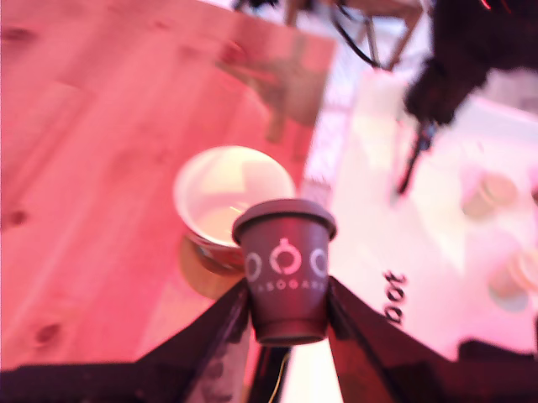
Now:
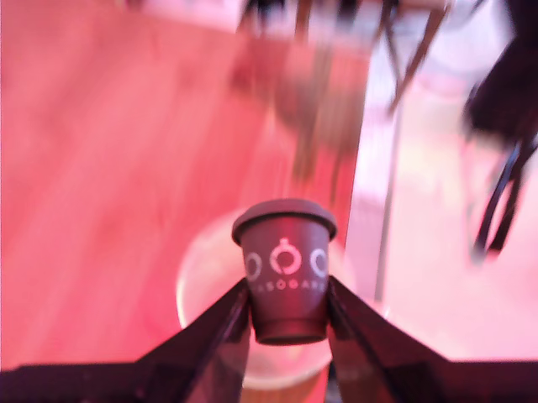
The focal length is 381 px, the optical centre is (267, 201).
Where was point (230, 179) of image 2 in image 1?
[216, 135]
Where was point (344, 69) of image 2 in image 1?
[315, 56]
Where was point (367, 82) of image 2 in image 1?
[332, 69]
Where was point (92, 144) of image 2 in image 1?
[106, 98]
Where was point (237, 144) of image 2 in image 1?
[223, 109]
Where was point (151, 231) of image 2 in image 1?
[152, 168]
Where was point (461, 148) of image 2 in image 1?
[398, 127]
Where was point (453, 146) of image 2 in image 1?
[392, 125]
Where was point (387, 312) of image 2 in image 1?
hidden
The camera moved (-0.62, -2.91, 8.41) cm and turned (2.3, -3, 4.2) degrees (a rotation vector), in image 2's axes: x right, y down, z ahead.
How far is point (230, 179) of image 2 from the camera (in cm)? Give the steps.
Same point in image 1: (216, 135)
Lens distortion: small
Without the rotation = (216, 135) rotated by (-2.3, 3, -4.2) degrees = (232, 154)
Disparity in y = 154 − 179 = -25 px
Pixels from centre = 154 − 201 = -47 px
Depth = (focal length × move down − pixels from centre × move ahead) / disparity = (381 × (-2.91) − (-47) × 8.41) / (-25) = (-1108.71 − (-395.27)) / (-25) = -713.44 / (-25) = 28.5 cm
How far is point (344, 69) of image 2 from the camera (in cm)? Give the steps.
Same point in image 1: (315, 56)
Lens distortion: small
Without the rotation = (315, 56) rotated by (-2.3, 3, -4.2) degrees = (324, 68)
Disparity in x = 324 − 344 = -20 px
Pixels from centre = 324 − 267 = 57 px
Depth = (focal length × move right − pixels from centre × move ahead) / disparity = (381 × (-0.62) − 57 × 8.41) / (-20) = (-236.22 − 479.37) / (-20) = -715.59 / (-20) = 35.8 cm
